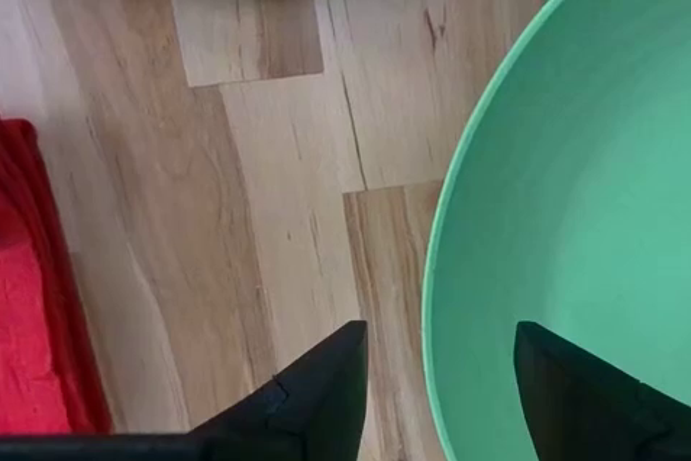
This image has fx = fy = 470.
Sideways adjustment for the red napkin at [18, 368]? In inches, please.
left by 5.3 inches
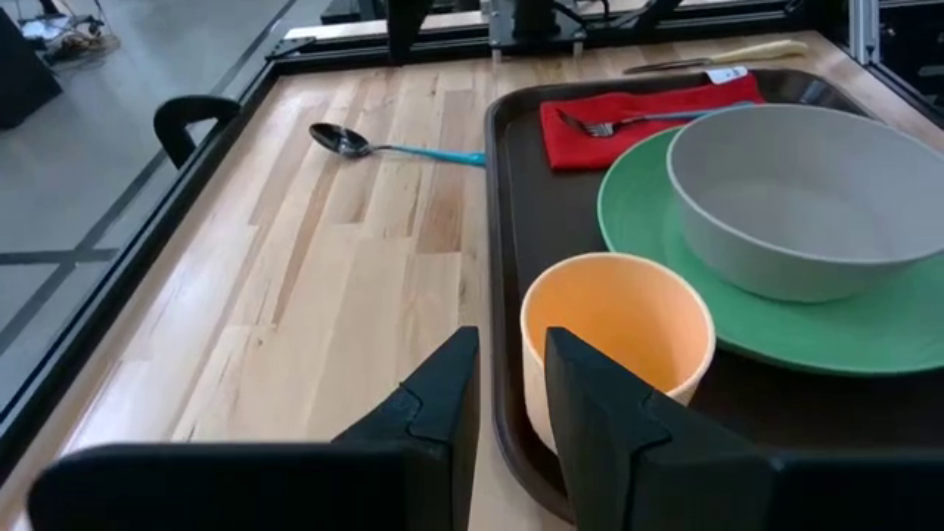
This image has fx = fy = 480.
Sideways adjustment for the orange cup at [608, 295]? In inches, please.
right by 2.4 inches
